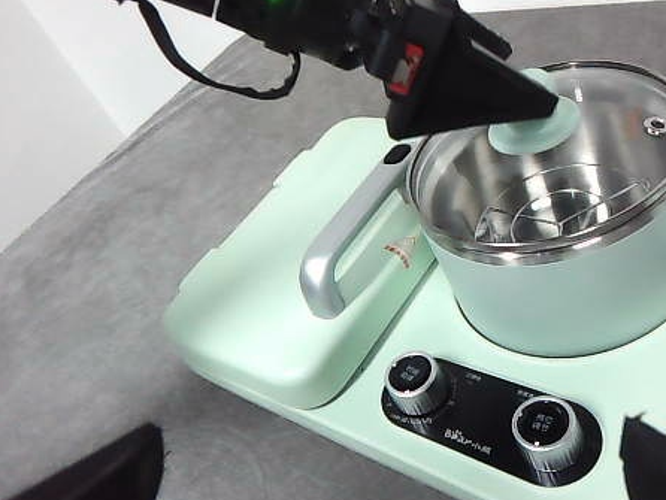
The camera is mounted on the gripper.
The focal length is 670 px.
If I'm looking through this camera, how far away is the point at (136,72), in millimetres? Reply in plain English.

Measured from the camera, the point at (136,72) is 1326 mm away.

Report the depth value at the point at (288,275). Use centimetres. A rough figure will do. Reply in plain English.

Seen from the camera, the point at (288,275) lies at a depth of 48 cm.

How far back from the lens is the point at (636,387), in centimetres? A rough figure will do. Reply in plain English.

Relative to the camera, the point at (636,387) sits at a depth of 34 cm.

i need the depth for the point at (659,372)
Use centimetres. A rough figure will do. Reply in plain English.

The camera sees the point at (659,372) at a depth of 34 cm.

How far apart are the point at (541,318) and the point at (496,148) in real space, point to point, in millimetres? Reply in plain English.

The estimated distance from the point at (496,148) to the point at (541,318) is 96 mm.

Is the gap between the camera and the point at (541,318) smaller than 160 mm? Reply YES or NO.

NO.

